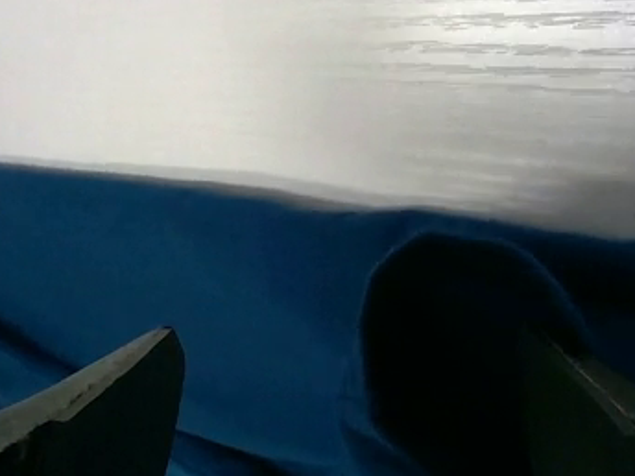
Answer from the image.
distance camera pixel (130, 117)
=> 261 mm
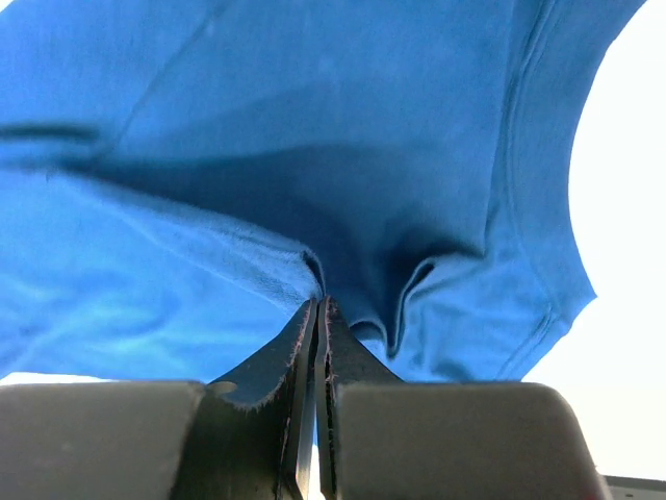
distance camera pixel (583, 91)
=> 145 mm
